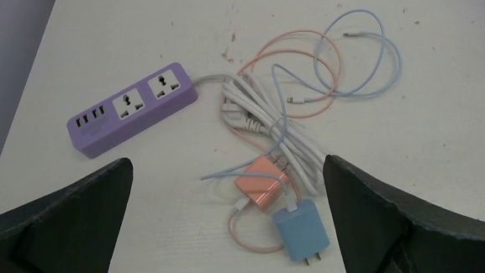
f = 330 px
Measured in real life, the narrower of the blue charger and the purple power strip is the blue charger.
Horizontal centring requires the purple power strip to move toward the right.
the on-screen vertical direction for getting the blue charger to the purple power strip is up
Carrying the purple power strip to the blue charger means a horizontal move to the right in the frame.
